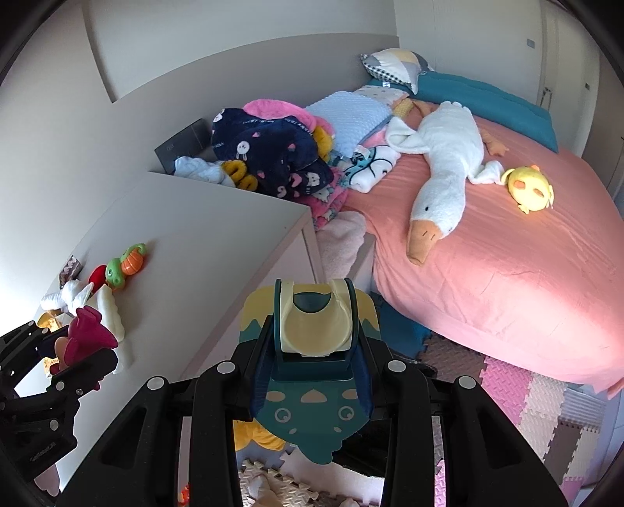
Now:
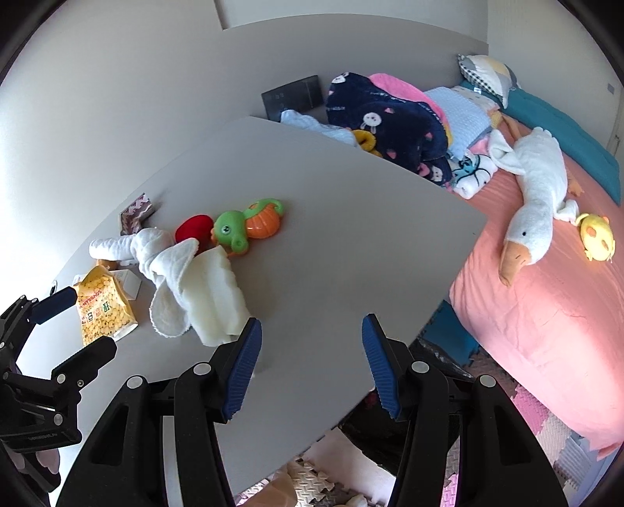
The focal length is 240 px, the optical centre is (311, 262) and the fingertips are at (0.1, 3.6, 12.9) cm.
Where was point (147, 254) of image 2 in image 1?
[70, 299]
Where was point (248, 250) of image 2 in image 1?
[125, 285]
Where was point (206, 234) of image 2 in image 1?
[103, 279]
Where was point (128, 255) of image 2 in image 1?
[63, 303]
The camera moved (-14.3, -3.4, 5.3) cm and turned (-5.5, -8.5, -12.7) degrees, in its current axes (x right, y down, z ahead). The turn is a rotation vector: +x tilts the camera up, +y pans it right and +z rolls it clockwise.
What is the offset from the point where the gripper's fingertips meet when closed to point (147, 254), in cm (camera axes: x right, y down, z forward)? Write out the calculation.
Same point in image 1: (70, 299)
Lens distortion: too large to triangulate
Depth ~ 19.5 cm
Right of the camera ~ -16.1 cm
Down from the camera ~ -0.8 cm
Offset = (right, down, depth) - fingertips = (-16.1, -0.8, 19.5) - (0.1, 3.6, 12.9) = (-16.2, -4.4, 6.6) cm
If I closed now, would that point be between the fingertips? no
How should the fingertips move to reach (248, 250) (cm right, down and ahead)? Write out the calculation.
Same point in image 1: (125, 285)
Lens distortion: too large to triangulate
Depth ~ 22.9 cm
Right of the camera ~ -6.2 cm
Down from the camera ~ -1.2 cm
Offset = (right, down, depth) - fingertips = (-6.2, -1.2, 22.9) - (0.1, 3.6, 12.9) = (-6.3, -4.8, 10.0) cm
If I closed now, would that point be between the fingertips? no
